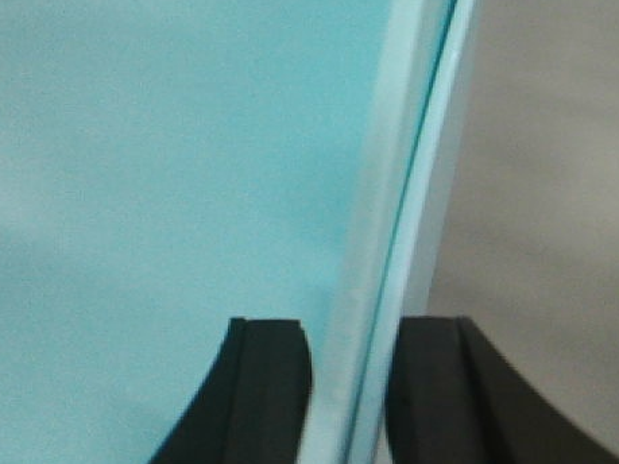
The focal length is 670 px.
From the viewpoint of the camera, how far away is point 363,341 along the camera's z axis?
10.6 centimetres

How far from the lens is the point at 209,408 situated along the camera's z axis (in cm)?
9.1

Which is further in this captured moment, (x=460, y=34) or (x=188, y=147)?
(x=188, y=147)

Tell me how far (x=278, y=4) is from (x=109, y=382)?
0.134m

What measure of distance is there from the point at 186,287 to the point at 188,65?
0.074 metres

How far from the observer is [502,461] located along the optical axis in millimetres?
79

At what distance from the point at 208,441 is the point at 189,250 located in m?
0.143

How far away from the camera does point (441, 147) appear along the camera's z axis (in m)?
0.135

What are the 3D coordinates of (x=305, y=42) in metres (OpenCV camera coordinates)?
(-0.001, -0.064, 0.220)

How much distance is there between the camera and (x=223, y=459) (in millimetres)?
82

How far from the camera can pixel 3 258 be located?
220 mm

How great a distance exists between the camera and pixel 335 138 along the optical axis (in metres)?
0.227

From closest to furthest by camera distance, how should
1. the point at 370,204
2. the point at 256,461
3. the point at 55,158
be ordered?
the point at 256,461
the point at 370,204
the point at 55,158

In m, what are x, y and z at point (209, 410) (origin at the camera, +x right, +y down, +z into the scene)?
(-0.013, 0.023, 0.091)

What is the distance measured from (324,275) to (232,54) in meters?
0.081

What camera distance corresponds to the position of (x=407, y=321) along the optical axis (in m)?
0.110

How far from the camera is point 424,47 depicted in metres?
0.118

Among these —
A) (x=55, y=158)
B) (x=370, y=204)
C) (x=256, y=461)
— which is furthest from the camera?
(x=55, y=158)

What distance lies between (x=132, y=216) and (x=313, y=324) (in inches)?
2.71

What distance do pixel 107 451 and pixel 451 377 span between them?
0.161 meters

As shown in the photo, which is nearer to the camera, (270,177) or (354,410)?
(354,410)

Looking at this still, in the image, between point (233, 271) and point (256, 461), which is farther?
point (233, 271)

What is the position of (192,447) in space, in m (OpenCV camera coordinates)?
(-0.014, 0.026, 0.084)
